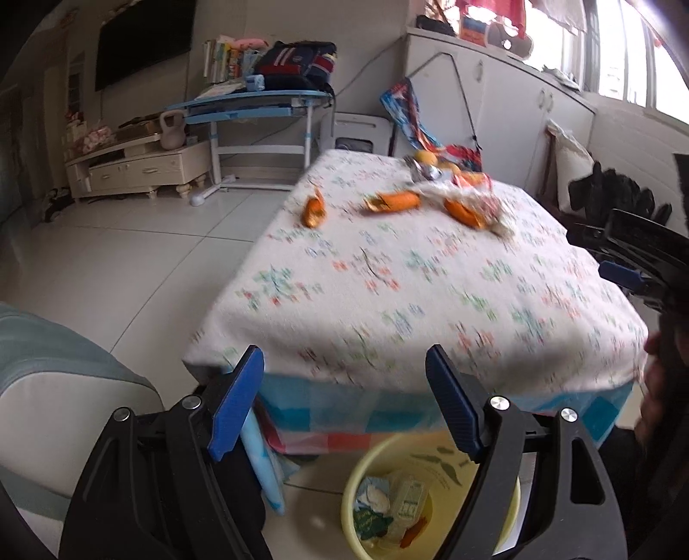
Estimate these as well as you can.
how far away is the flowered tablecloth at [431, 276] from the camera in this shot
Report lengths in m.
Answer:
Around 0.213 m.
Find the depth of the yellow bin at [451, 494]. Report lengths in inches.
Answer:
Around 12.4 in.
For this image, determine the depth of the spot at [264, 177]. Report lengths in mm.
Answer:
Around 1573 mm.
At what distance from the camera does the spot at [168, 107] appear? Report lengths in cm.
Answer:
Around 91.1 cm.
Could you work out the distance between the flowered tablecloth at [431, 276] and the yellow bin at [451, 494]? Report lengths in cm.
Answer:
Around 40.0 cm.
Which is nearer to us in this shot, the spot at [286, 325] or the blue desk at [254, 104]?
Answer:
The spot at [286, 325].
